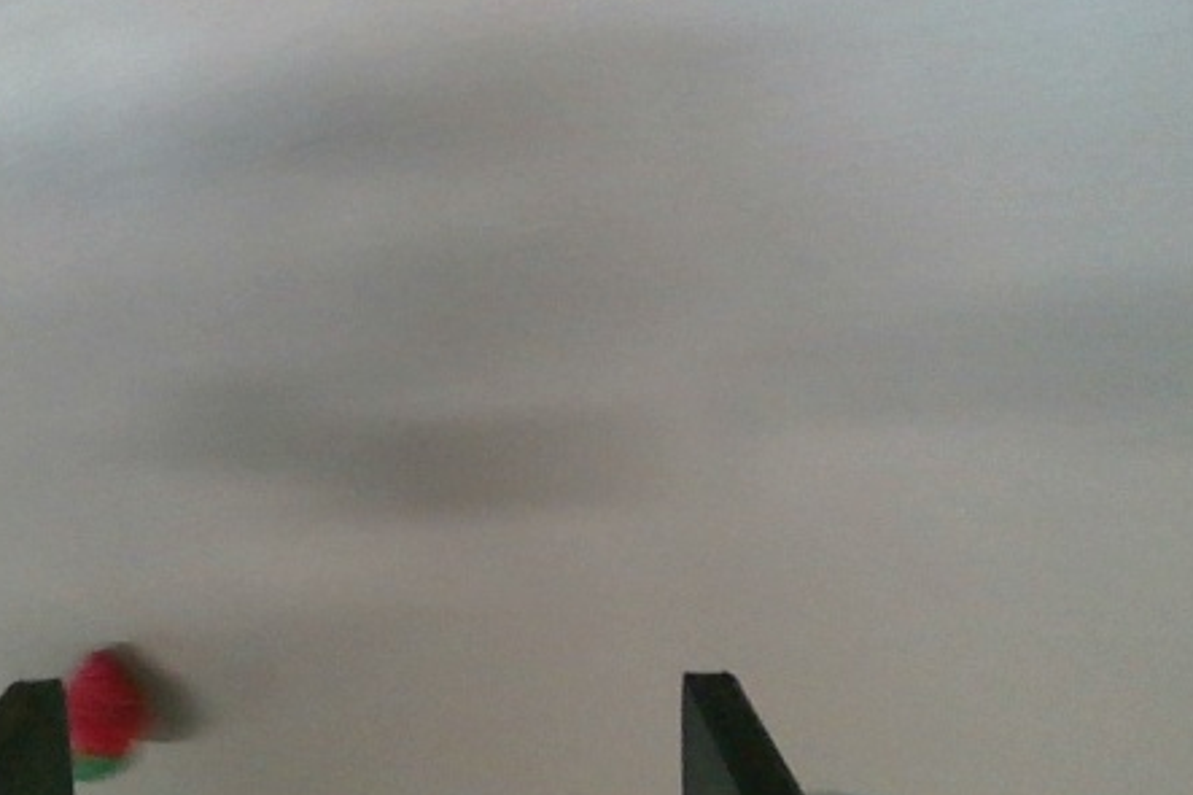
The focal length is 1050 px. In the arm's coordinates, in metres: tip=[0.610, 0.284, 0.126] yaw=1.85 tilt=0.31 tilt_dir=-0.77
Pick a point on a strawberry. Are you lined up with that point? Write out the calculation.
Strawberry: pixel (106, 710)
Going straight down, the gripper lands at: (530, 403)
Offset right in the picture ≈ -0.137 m
Offset up in the picture ≈ -0.114 m
Picture right, in the arm's axes = (cos(yaw), sin(yaw)) = (cos(1.85), sin(1.85)) = (-0.276, 0.961)
Picture up, in the arm's axes = (-sin(yaw), cos(yaw)) = (-0.961, -0.276)
Move = offset right · picture right + offset up · picture up = -0.137 · (-0.276, 0.961) + (-0.114) · (-0.961, -0.276) = (0.147, -0.100) m
Target = tip + move = (0.610, 0.284) + (0.147, -0.100) = (0.757, 0.184) m
Distance to move = √(0.147² + (-0.100)²) = 0.178 m
Lined up (within 0.02 m)? 0.178 ≥ 0.02, so no
